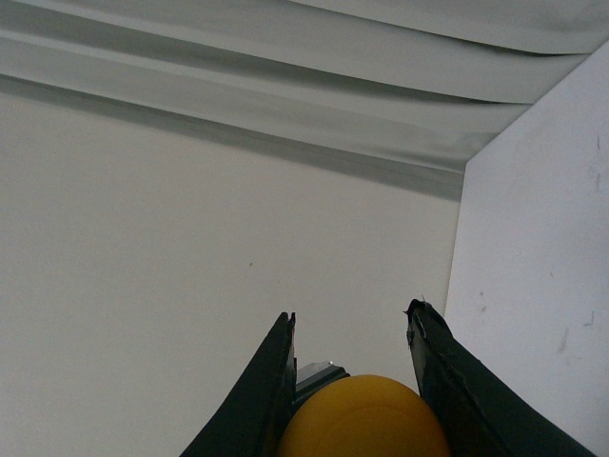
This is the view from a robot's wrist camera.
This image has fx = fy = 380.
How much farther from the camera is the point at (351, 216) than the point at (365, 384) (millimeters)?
~730 mm.
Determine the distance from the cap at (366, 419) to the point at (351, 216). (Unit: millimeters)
~744 mm.
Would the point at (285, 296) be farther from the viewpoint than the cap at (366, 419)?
Yes.
